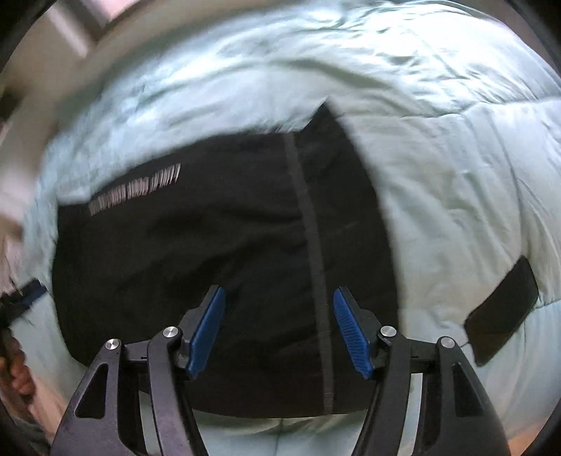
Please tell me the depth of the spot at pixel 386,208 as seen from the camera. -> It's 230mm away.
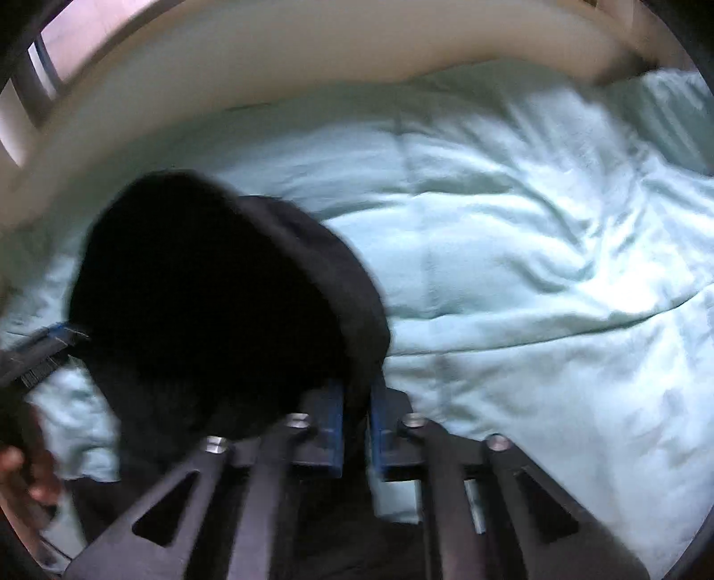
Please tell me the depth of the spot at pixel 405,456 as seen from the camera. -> It's 67mm away.
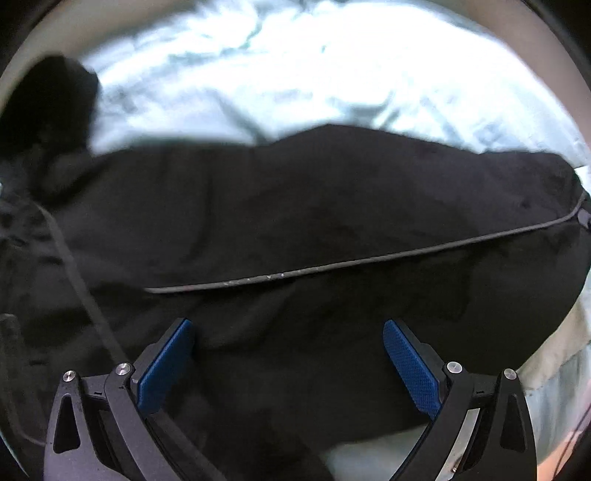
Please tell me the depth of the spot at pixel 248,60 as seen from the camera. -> It's 222mm away.
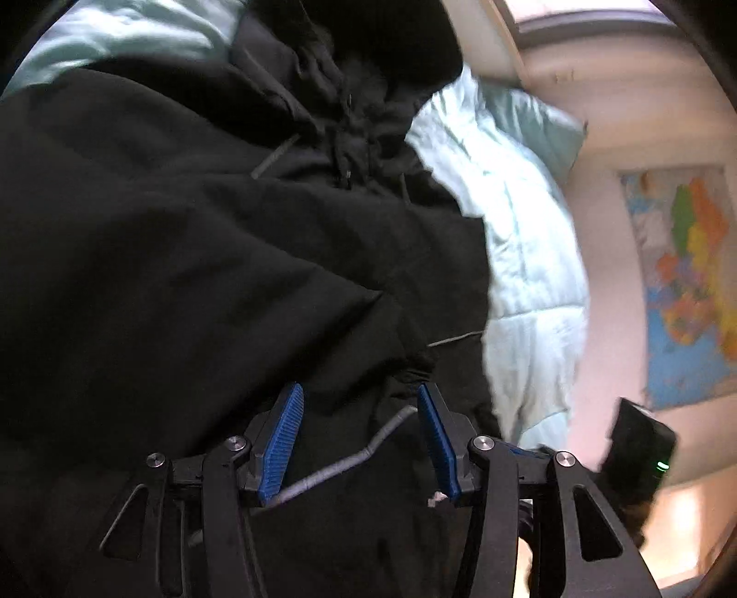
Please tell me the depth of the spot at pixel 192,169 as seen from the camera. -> It's 114mm away.
